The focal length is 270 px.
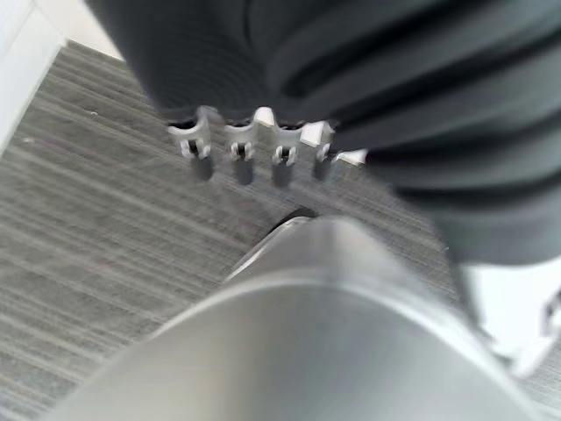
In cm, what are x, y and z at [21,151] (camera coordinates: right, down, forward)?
(-51.3, -14.5, 52.6)

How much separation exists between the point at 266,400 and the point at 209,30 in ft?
0.35

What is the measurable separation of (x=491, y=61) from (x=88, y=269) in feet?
2.06

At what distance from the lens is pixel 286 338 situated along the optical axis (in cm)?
7.9

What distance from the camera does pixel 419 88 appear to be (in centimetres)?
6.1

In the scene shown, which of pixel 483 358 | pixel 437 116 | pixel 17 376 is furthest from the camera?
pixel 17 376

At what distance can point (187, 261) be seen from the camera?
528 millimetres

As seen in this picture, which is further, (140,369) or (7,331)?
(7,331)

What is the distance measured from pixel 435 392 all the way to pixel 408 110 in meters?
0.08

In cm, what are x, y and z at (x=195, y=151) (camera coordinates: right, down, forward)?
(-5.0, -4.1, 15.1)

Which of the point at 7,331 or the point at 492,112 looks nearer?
the point at 492,112

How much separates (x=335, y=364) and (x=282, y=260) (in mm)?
46

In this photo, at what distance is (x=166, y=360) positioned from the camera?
0.08 metres

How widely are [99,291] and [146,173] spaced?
0.788 ft

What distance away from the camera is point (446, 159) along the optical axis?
0.241 feet

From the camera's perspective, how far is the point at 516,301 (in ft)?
0.50

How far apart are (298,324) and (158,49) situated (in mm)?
87

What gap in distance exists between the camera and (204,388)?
0.07 m

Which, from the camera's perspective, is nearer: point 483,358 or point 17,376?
point 483,358

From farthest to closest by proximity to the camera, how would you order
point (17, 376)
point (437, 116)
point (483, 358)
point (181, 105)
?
1. point (17, 376)
2. point (483, 358)
3. point (181, 105)
4. point (437, 116)

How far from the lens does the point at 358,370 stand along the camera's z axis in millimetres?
92

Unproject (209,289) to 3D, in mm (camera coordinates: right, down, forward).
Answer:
(-147, 123, 527)

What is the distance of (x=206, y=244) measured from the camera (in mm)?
532
